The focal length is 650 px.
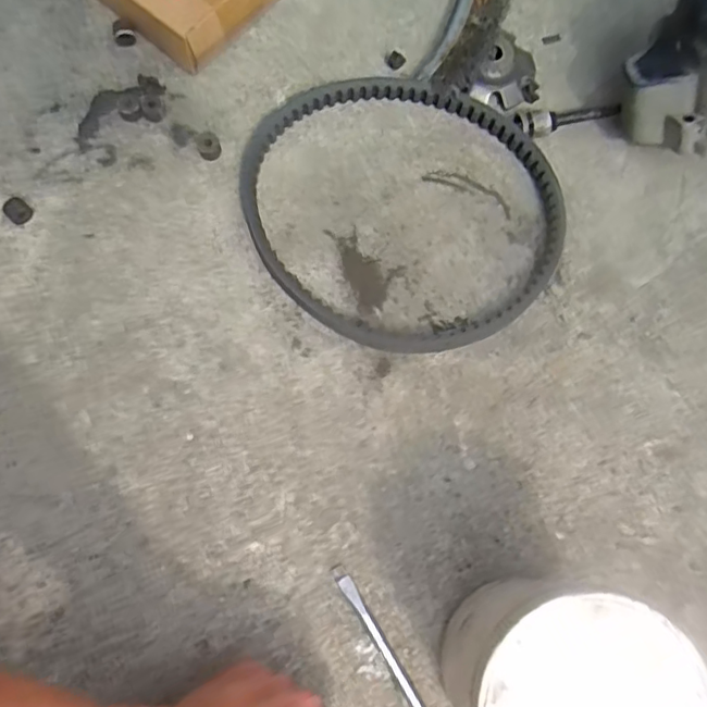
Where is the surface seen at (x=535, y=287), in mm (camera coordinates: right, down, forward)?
(142, -51, 506)

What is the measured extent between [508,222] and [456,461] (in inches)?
7.94

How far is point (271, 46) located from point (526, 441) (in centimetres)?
38.7

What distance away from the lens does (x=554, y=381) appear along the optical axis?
0.50 m

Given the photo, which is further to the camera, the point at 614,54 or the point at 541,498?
the point at 614,54

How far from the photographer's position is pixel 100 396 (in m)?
0.48

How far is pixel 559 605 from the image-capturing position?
33.9 cm

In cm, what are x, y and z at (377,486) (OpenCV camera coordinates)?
(1.8, 9.7, 47.3)

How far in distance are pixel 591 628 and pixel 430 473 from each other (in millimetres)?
164

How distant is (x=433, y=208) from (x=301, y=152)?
0.12 m

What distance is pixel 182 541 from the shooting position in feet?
1.50

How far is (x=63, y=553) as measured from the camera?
450 mm

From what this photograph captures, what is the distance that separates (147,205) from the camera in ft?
1.69

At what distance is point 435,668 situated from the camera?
44.7cm

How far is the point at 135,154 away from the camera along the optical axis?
1.724 feet

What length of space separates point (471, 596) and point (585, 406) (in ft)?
0.54

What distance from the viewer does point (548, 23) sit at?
57.2 centimetres

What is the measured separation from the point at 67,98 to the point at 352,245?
0.851 ft

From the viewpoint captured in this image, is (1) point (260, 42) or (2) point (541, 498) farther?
(1) point (260, 42)

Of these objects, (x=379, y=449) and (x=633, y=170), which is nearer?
(x=379, y=449)

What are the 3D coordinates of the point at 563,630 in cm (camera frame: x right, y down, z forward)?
(10.9, 14.3, 33.7)
